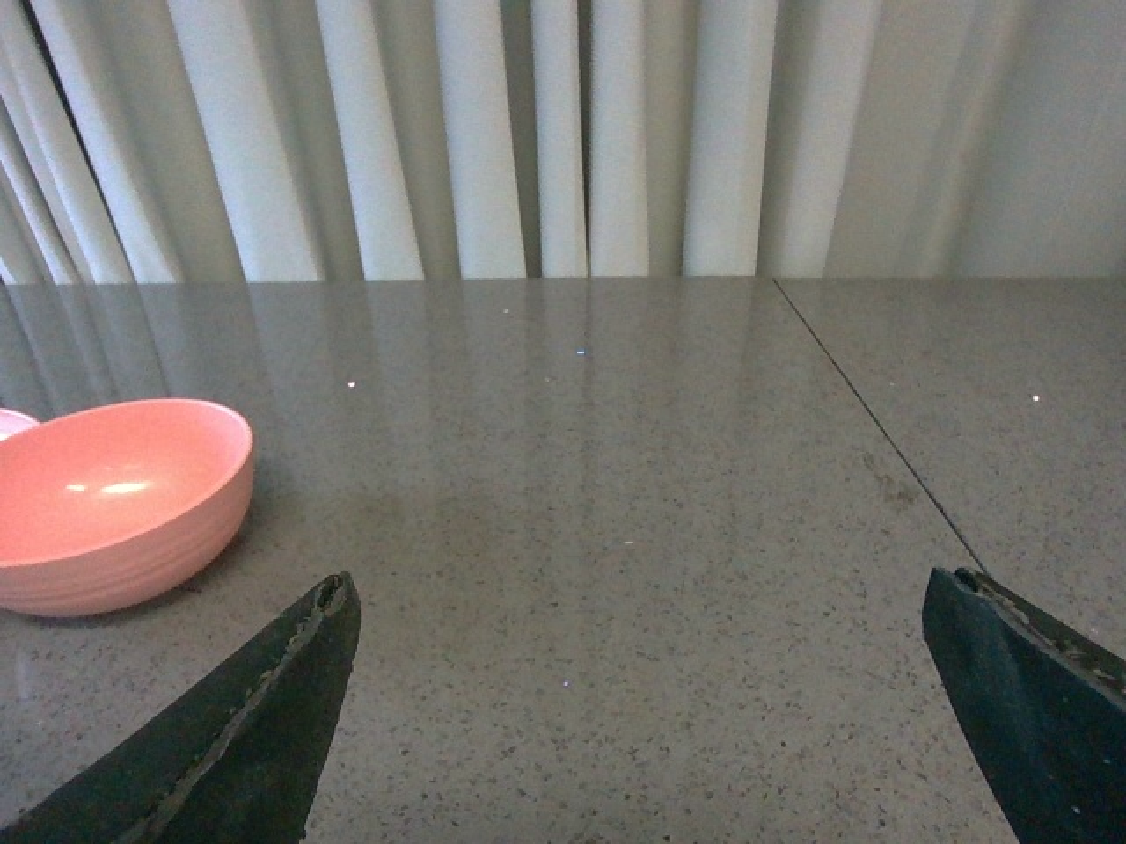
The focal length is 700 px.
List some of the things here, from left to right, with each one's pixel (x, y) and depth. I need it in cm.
1. pink bowl: [11, 422]; 43.0 cm
2. pink bowl: [111, 507]; 36.8 cm
3. white vertical blind: [145, 141]; 67.9 cm

